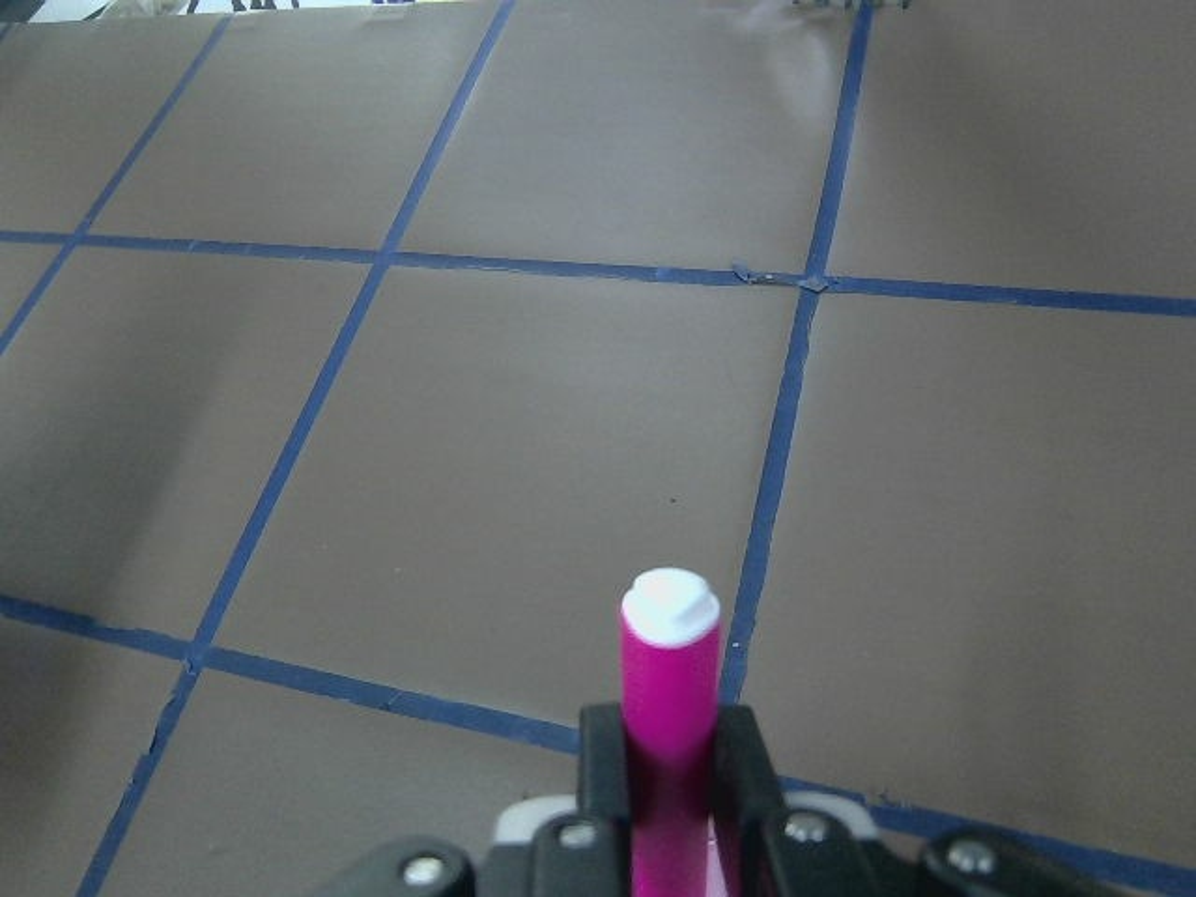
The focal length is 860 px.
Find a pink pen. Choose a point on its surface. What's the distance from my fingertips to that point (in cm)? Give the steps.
Where the fingertips would meet: at (667, 767), depth ≈ 16.0 cm
Pink pen: at (669, 606), depth ≈ 14.0 cm
Ahead = object depth − fingertip depth = 14.0 − 16.0 = -2.0 cm
Right of the fingertips ≈ -0.1 cm
Down from the fingertips ≈ -3.3 cm
Distance = √(ahead² + right² + down²) = √((-2.0)² + (-0.1)² + (-3.3)²) = 3.9 cm
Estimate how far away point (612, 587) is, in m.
0.379
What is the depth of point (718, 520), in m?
0.385
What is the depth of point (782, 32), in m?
0.541
